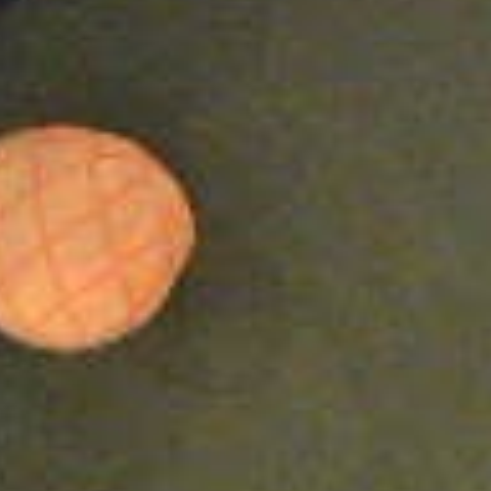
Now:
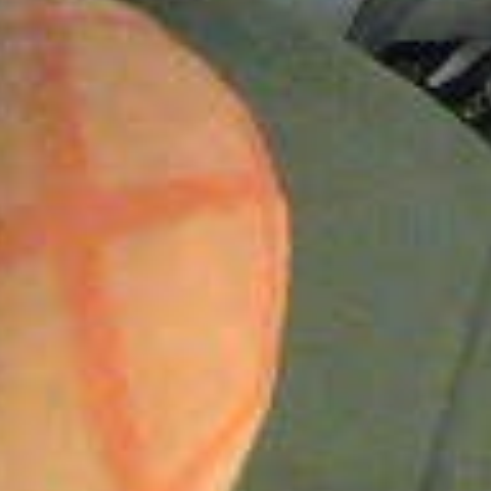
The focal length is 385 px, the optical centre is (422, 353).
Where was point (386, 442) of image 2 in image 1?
[489, 271]
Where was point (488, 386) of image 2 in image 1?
out of view
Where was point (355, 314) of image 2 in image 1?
[432, 83]
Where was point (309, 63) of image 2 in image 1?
out of view
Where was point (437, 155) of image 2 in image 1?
out of view
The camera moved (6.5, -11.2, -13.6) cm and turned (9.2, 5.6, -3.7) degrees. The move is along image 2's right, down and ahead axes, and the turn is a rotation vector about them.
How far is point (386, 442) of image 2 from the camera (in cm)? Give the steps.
In image 1: (489, 271)
Lens distortion: small
Without the rotation = (489, 271) rotated by (-9.2, -5.6, 3.7) degrees = (453, 338)
Disparity in y = 338 - 442 = -104 px
Pixels from centre = 338 - 353 = -15 px
Depth = (focal length · move down - pixels from centre · move ahead) / disparity = (385 · (-11.2) - (-15) · (-13.6)) / (-104) = (-4312 - 204) / (-104) = -4516 / (-104) = 43.4 cm
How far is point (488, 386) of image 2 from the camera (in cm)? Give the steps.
In image 1: out of view, so can't triangulate
Estimated depth ≈ 50.7 cm
